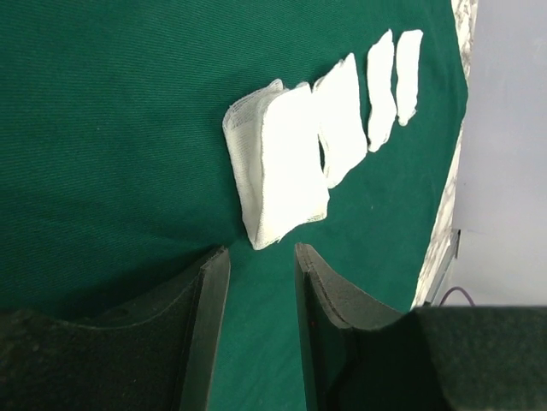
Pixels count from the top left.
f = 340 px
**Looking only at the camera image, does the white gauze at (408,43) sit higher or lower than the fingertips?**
Higher.

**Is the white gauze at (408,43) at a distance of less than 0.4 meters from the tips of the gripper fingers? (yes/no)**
Yes.

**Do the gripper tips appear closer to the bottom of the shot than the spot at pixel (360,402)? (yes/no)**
No.

